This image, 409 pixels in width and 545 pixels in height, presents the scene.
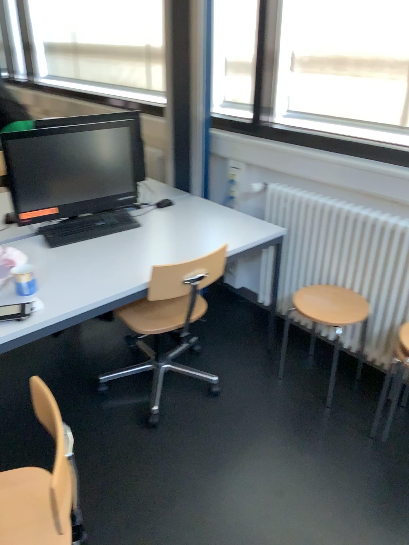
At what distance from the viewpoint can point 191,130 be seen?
2477 millimetres

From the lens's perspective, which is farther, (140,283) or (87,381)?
(87,381)

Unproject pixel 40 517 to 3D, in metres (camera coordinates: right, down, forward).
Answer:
(-0.43, 0.66, 1.20)

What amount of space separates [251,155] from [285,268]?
2.17 feet

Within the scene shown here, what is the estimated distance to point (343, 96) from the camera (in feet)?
7.62

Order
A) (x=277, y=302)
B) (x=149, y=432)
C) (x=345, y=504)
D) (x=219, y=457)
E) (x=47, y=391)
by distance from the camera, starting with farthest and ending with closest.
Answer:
1. (x=277, y=302)
2. (x=149, y=432)
3. (x=219, y=457)
4. (x=345, y=504)
5. (x=47, y=391)

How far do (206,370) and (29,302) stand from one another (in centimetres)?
108

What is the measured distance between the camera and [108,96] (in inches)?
148

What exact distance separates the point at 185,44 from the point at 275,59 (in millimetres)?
560

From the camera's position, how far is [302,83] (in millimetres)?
2494

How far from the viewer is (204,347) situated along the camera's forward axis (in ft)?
8.36

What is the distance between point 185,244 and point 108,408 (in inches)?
33.5

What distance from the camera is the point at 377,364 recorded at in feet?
7.06

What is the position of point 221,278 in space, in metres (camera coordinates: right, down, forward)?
(0.12, 0.08, 3.11)

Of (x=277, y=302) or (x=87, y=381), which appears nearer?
(x=87, y=381)

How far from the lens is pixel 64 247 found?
6.50 feet

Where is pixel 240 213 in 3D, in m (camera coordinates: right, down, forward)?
(0.22, -0.32, 2.68)

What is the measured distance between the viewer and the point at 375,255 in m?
2.09

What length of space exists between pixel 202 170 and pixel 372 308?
1.28 m

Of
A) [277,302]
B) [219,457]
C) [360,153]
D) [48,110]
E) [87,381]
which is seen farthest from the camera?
[48,110]

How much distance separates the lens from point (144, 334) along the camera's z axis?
81.3 inches

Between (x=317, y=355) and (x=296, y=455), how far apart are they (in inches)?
27.6

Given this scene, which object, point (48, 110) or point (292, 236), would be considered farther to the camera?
point (48, 110)
